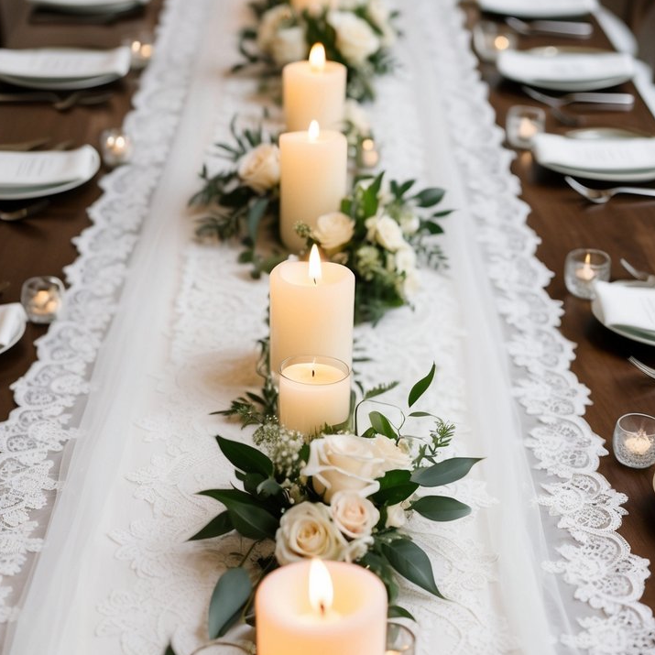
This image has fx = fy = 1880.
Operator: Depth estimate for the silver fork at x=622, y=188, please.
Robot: Approx. 240 centimetres.
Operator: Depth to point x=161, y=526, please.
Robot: Approx. 173 centimetres.
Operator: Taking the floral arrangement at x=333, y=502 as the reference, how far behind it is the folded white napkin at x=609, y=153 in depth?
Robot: Approx. 88 centimetres.
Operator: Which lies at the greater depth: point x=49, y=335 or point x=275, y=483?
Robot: Point x=49, y=335.
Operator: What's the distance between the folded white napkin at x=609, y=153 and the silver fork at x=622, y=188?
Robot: Approx. 9 centimetres.
